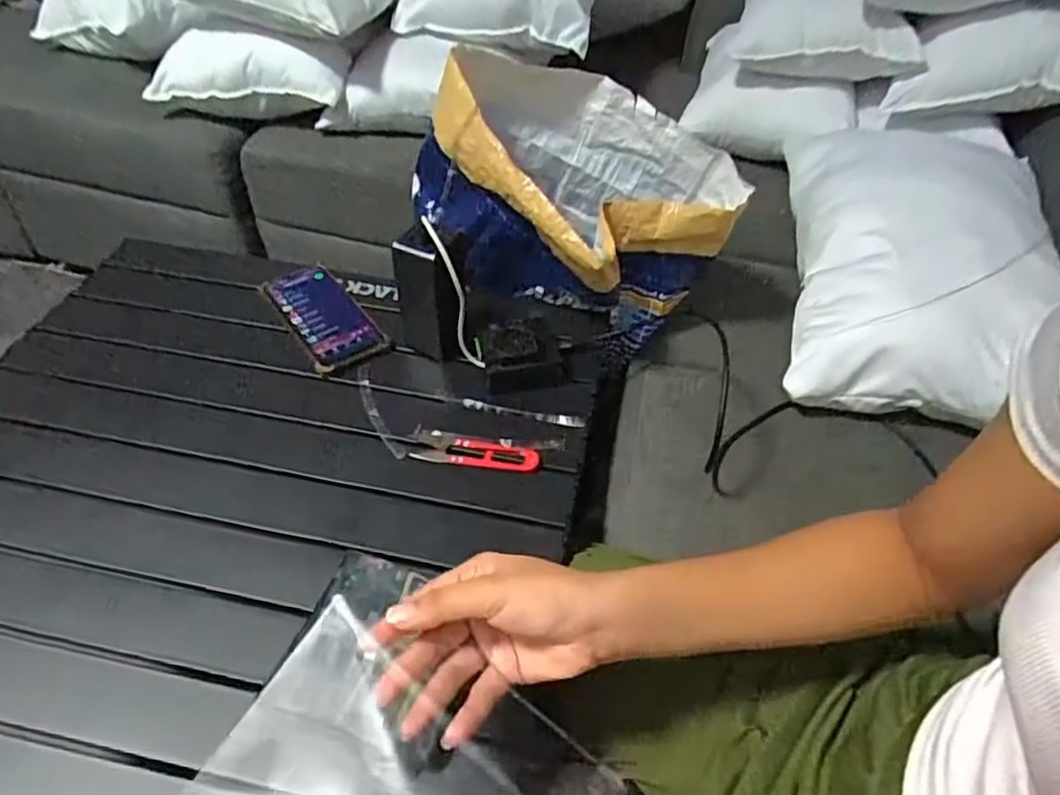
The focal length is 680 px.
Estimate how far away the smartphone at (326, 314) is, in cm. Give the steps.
Opposite edges: (294, 270), (359, 362)
Actual span across the line of sight ≈ 12.2 cm
Span in the image = √((359 − 294)² + (362 − 270)²) = 113 px
Depth = focal length × actual span ÷ span in the image = 680 × 12.2 ÷ 113 = 73.4 cm
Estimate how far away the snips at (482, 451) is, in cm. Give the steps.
Opposite edges: (415, 443), (541, 462)
Actual span across the line of sight ≈ 11.7 cm
Span in the image = √((541 − 415)² + (462 − 443)²) = 127 px
Depth = focal length × actual span ÷ span in the image = 680 × 11.7 ÷ 127 = 62.6 cm
